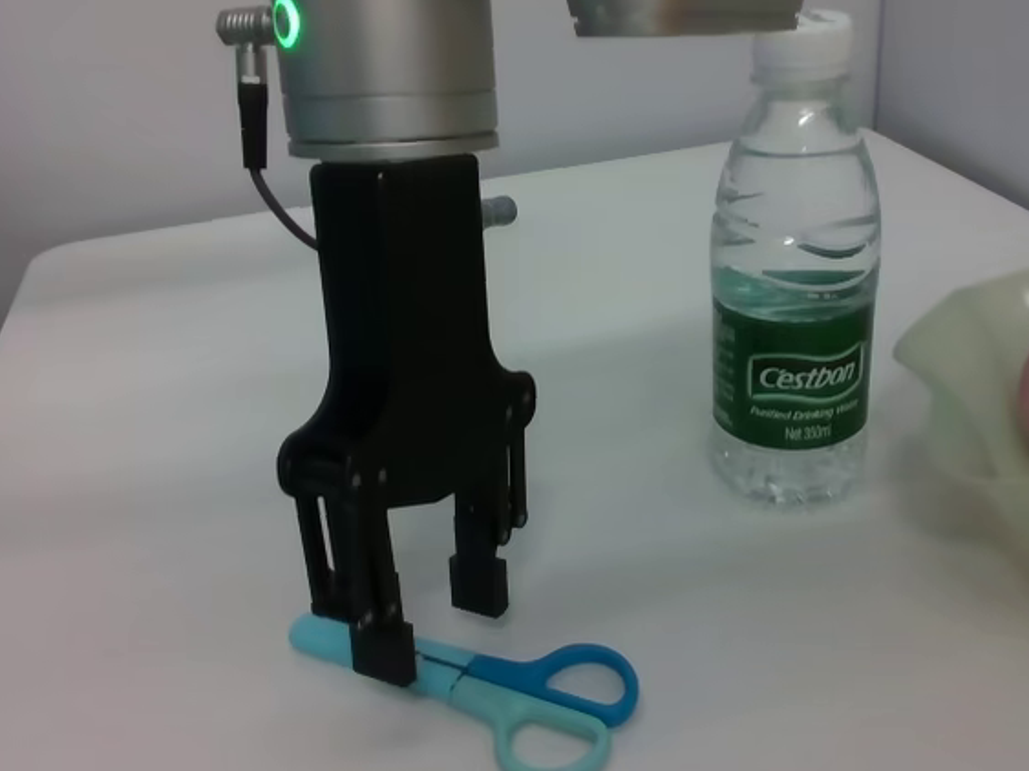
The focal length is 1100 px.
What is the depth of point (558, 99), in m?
0.810
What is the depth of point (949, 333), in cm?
43.1
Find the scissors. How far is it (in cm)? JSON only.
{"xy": [503, 693], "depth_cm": 34.2}
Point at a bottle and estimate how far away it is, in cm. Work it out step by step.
Position in the image: (795, 223)
Edges: (794, 505), (798, 28)
Span in the image = √((798 − 794)² + (505 − 28)²) = 477 px
Real span ≈ 17.3 cm
Distance = focal length × real span ÷ span in the image = 1100 × 17.3 ÷ 477 = 39.9 cm
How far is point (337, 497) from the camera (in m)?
0.291
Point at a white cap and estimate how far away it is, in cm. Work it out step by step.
Position in the image: (816, 50)
Edges: (753, 47), (853, 44)
Span in the image = √((853 − 753)² + (47 − 44)²) = 100 px
Real span ≈ 3.2 cm
Distance = focal length × real span ÷ span in the image = 1100 × 3.2 ÷ 100 = 35.2 cm
